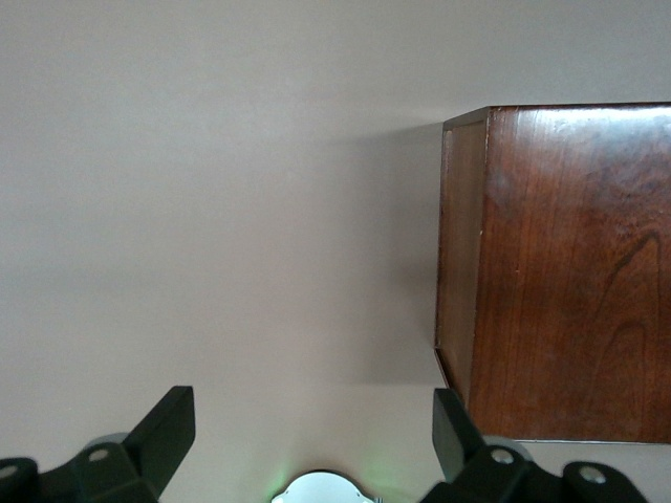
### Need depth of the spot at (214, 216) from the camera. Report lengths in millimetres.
It's about 612 millimetres away.

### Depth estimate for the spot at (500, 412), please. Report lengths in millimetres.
428 millimetres or so.

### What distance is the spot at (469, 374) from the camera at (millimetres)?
Around 426 millimetres.

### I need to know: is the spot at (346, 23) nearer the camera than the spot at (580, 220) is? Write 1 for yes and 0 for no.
0

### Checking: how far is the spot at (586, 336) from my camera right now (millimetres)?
Depth: 401 millimetres.

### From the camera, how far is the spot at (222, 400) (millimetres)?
It's 689 millimetres away.

